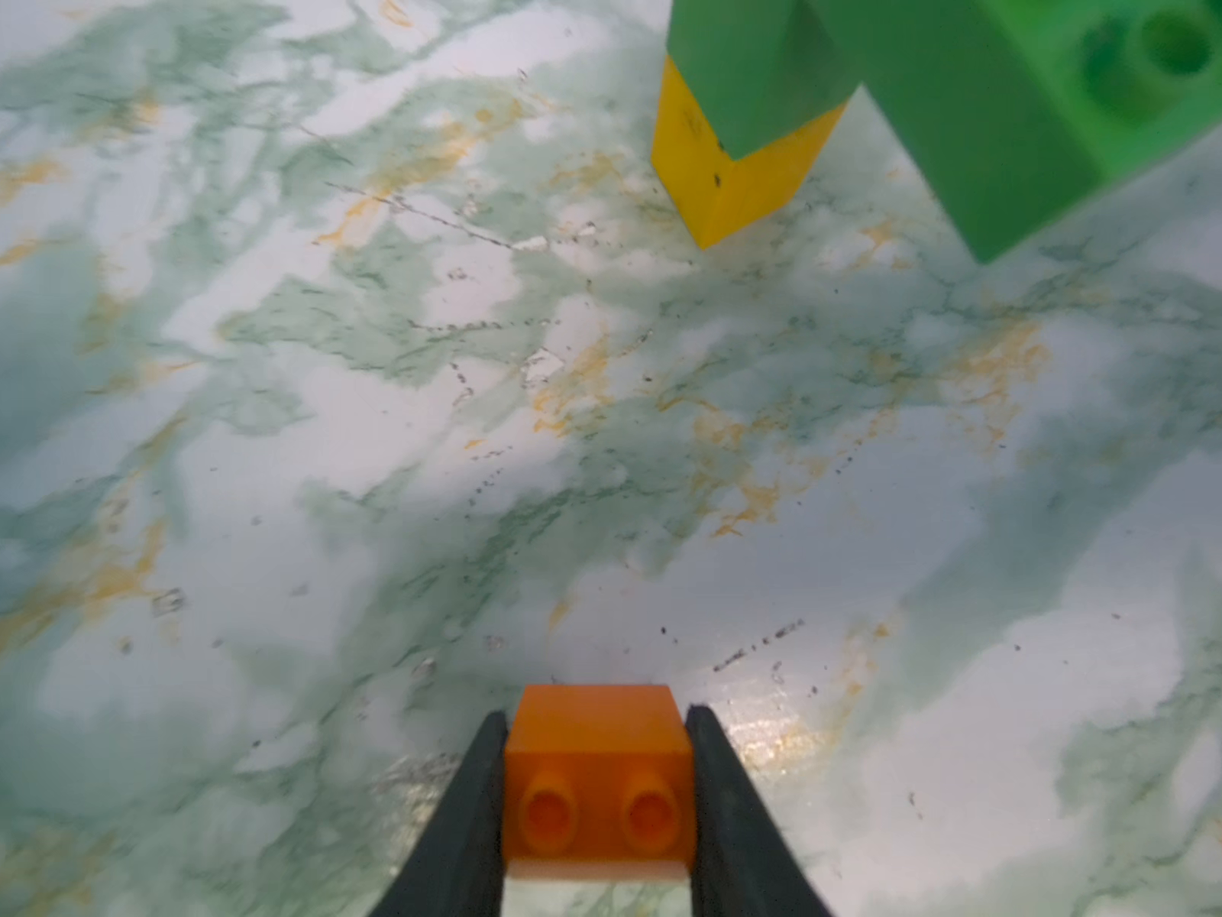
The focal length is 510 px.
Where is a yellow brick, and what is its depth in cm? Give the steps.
Position in the image: (725, 192)
Endpoints: (653, 143), (801, 183)
Apparent span = √((801 − 653)² + (183 − 143)²) = 153 px
True span ≈ 4.3 cm
Distance from the camera = focal length × true span / apparent span = 510 × 4.3 / 153 = 14.3 cm
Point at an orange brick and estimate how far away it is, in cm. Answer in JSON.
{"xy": [597, 753], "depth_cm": 7.8}
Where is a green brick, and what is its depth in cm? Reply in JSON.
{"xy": [765, 71], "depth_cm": 9.7}
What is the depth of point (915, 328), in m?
0.151
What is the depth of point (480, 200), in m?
0.159
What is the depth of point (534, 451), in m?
0.148
